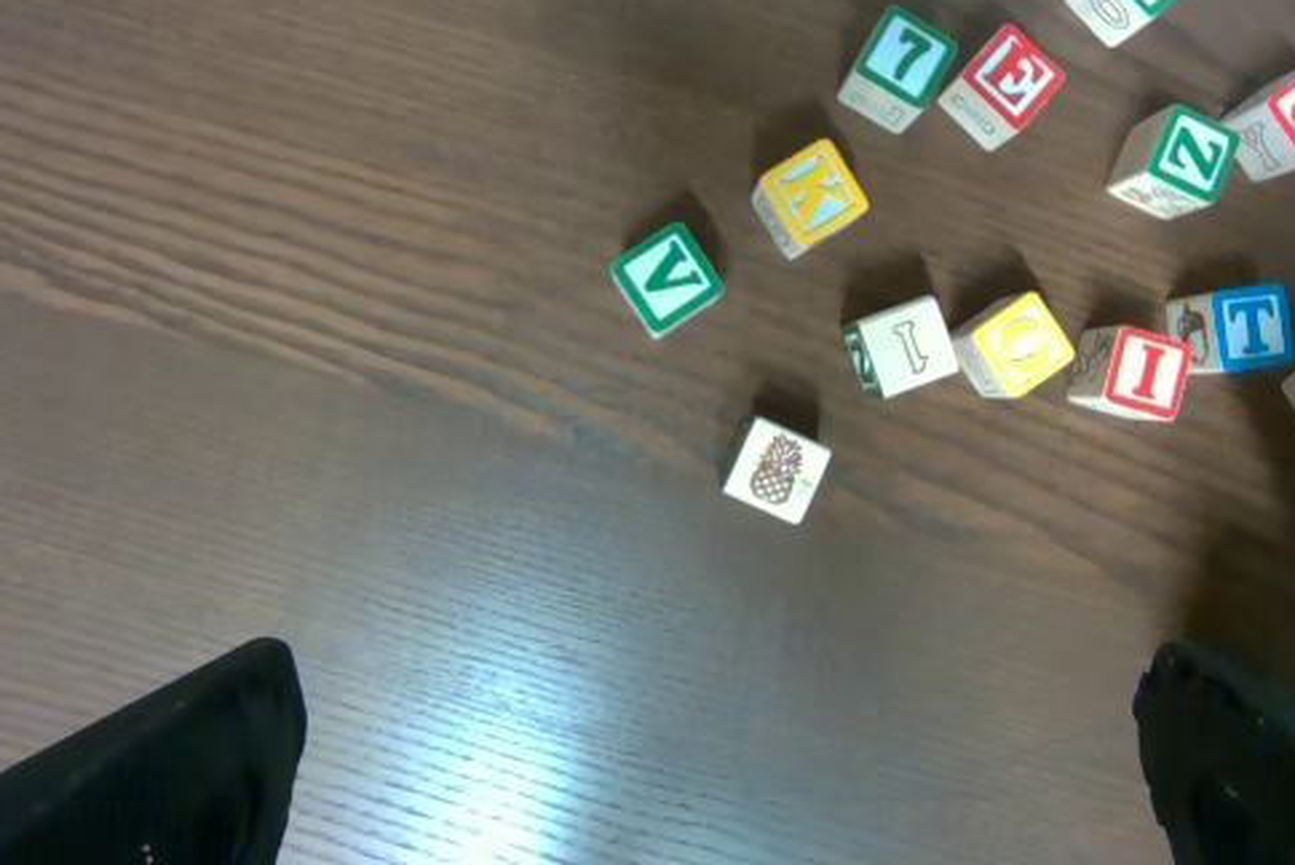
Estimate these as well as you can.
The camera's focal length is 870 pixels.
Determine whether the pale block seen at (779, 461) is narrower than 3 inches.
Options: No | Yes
Yes
